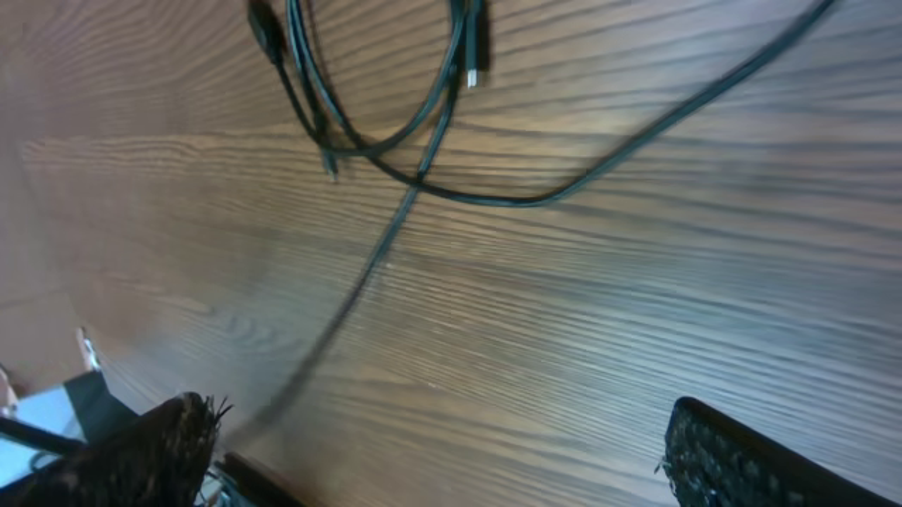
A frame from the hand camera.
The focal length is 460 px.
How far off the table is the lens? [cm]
18.9
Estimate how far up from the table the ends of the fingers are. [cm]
12.8
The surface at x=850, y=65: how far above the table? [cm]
0.0
